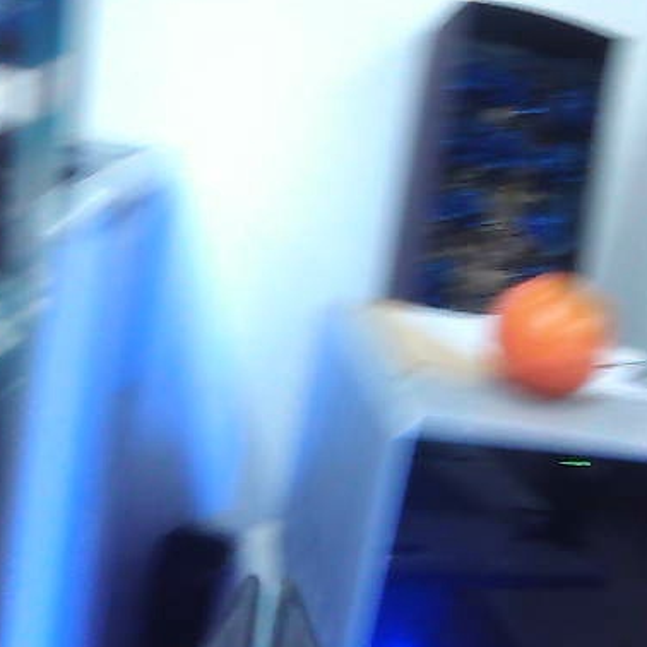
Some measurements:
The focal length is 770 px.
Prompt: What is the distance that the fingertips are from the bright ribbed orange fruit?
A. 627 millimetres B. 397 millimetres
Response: B. 397 millimetres

